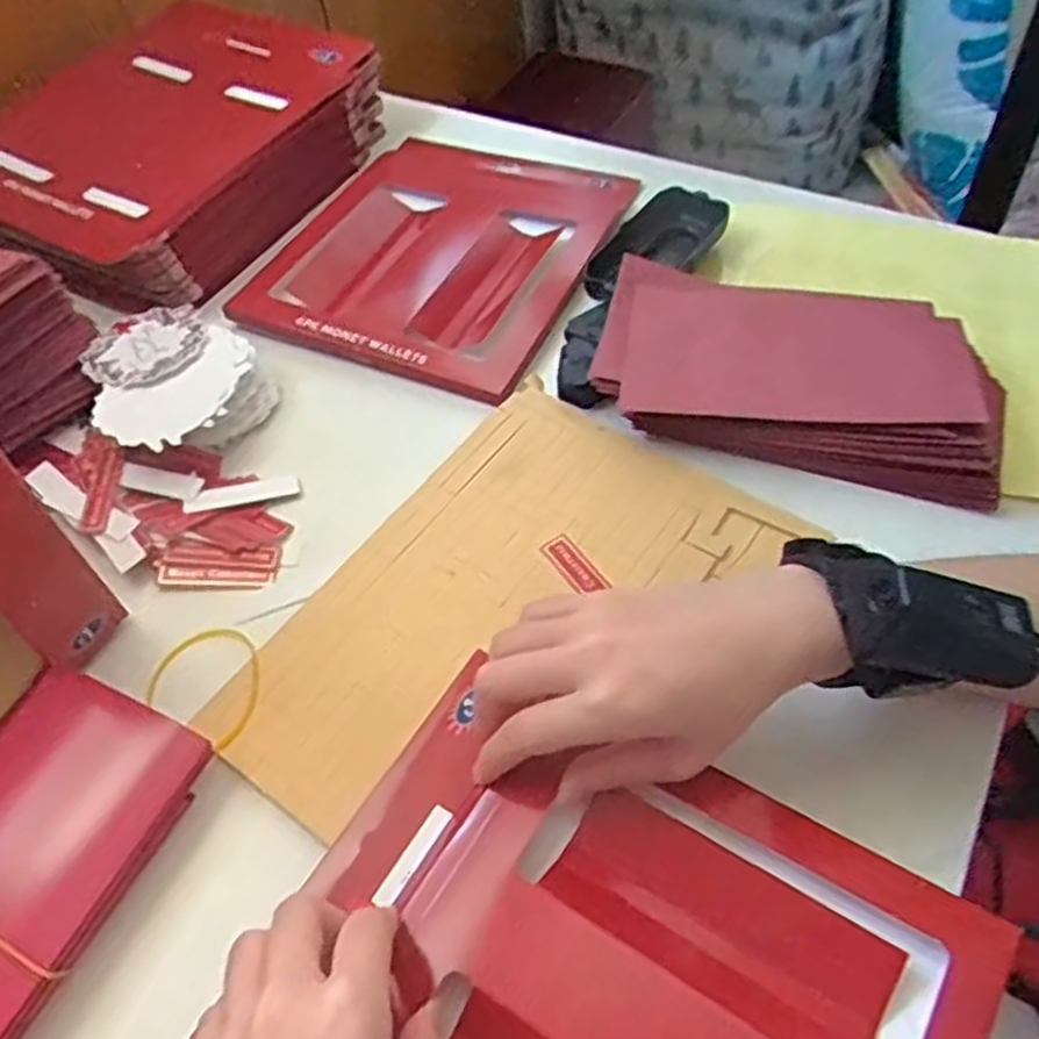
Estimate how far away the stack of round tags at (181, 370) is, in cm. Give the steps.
Edges: (90, 379), (271, 379)
Actual span ≈ 10.4 cm
Span in pixels = 271 - 90 = 181 px
Focal length ≈ 880 px
Depth = focal length × actual span / span in pixels = 880 × 10.4 / 181 = 50.6 cm
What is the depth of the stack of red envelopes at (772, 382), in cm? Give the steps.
Edges: (603, 326), (1002, 420)
Actual span ≈ 22.8 cm
Span in pixels = √((1002 - 603)² + (420 - 326)²) = 410 px
Depth = focal length × actual span / span in pixels = 880 × 22.8 / 410 = 48.9 cm
